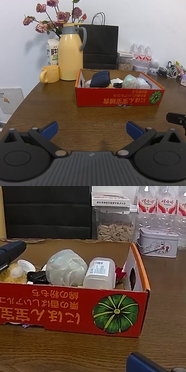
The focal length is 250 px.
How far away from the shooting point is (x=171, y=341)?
32.8 centimetres

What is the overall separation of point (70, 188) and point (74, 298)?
42.5 centimetres

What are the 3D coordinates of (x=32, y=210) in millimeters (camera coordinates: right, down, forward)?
(-164, -195, 667)

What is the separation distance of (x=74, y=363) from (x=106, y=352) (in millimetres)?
44

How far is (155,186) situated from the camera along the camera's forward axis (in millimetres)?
722

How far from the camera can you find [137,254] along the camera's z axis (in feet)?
1.432

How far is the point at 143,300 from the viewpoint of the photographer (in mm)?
305

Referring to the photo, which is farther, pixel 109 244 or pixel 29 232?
pixel 29 232

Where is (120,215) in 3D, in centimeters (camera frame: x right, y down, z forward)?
(7.7, -16.8, 63.9)

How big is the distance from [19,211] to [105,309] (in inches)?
18.91

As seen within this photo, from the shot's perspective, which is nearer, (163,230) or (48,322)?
(48,322)

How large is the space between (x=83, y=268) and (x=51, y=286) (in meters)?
0.087

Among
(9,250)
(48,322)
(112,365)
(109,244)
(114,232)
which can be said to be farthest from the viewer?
(114,232)

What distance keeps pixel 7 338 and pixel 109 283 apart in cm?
15.8

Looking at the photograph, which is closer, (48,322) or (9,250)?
(48,322)

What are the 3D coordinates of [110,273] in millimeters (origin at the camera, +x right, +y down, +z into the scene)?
(26, -8, 370)

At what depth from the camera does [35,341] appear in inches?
12.29

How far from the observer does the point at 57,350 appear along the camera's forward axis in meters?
0.299

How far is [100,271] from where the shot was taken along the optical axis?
36.5cm

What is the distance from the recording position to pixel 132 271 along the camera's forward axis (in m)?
0.436

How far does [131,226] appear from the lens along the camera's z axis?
0.656m

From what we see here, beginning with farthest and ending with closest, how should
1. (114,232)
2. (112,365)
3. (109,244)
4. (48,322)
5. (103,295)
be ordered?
(114,232)
(109,244)
(48,322)
(103,295)
(112,365)

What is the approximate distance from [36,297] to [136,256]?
0.204 m
